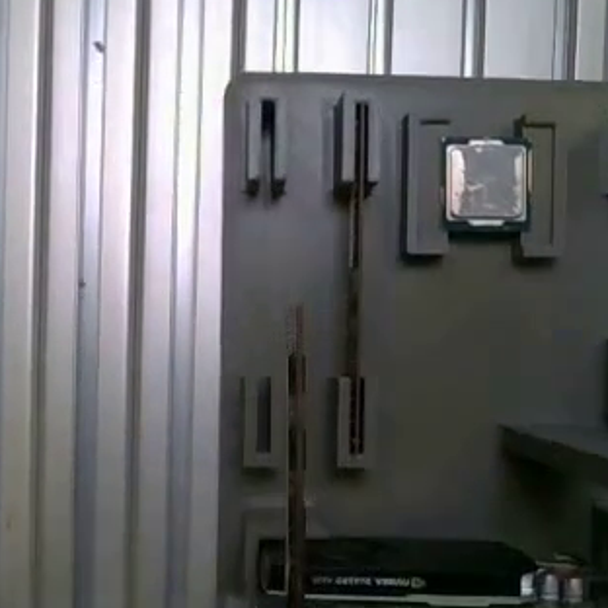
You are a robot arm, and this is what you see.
What gripper opening do I need for the square processor chip seen at x=484, y=170? Tell me briefly.
Maybe 0.034 meters.
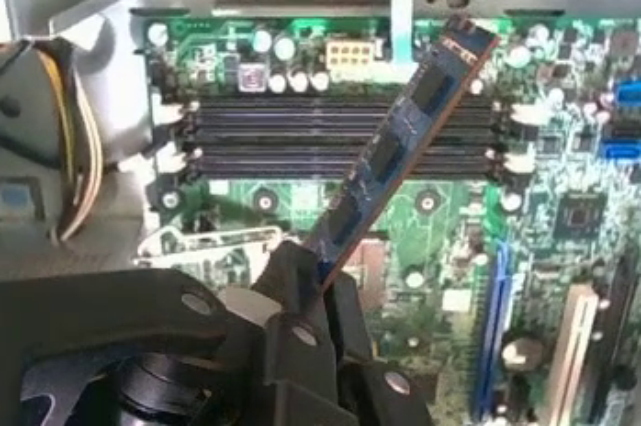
What gripper opening do I need for the square chip seen at x=581, y=210? Tell me briefly.
Maybe 0.022 meters.
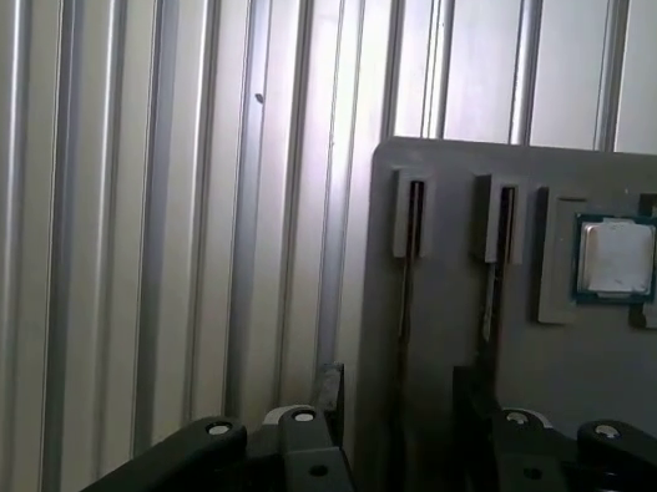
What gripper opening do I need for the square silver processor seen at x=617, y=247? Tell me briefly.
Maybe 0.032 meters.
